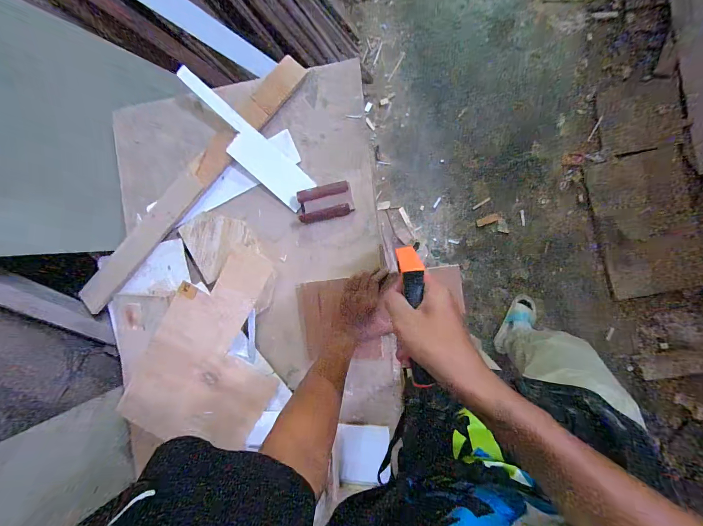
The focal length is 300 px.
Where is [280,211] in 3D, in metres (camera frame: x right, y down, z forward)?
(-0.142, -0.103, 0.607)

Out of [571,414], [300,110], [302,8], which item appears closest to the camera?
[571,414]

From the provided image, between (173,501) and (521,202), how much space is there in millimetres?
1418

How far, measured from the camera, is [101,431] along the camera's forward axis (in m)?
0.664

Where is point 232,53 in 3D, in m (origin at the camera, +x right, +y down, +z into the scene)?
(-0.382, -0.676, 0.975)

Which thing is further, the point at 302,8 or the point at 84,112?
the point at 302,8

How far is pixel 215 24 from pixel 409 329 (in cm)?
111.2

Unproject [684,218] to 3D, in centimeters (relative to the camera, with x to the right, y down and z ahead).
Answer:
(112.0, -14.9, 101.9)

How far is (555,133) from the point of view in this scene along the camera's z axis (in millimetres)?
1208

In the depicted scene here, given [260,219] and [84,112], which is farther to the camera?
[84,112]

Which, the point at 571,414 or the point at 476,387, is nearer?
the point at 476,387

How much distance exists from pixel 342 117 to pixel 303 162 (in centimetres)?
11.5

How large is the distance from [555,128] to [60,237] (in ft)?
5.425

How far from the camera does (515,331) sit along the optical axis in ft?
4.168

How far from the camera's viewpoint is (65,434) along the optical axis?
23.76 inches

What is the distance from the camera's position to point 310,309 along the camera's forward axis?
61.4 cm

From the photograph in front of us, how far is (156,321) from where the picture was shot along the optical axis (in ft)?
2.039

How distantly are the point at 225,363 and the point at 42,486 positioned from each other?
15.70 inches

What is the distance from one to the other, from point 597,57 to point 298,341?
5.109ft

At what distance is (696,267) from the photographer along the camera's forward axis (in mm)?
997

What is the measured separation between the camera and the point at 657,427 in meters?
0.482

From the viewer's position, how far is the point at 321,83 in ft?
1.913

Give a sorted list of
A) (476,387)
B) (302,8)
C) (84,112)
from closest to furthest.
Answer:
(476,387)
(84,112)
(302,8)
